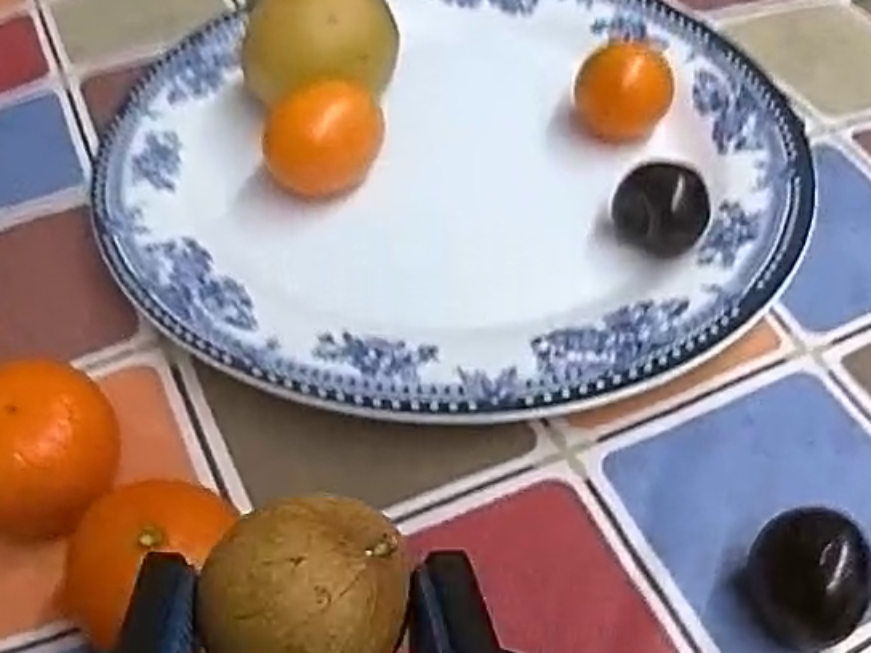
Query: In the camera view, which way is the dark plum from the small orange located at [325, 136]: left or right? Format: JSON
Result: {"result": "right"}
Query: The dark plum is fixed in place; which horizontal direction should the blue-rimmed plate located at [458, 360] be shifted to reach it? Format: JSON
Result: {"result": "right"}
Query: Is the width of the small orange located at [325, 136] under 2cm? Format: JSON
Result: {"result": false}
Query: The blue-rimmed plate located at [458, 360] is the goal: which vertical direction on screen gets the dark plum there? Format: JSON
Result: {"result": "down"}
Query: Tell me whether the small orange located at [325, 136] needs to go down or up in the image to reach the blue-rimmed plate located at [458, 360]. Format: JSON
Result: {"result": "down"}
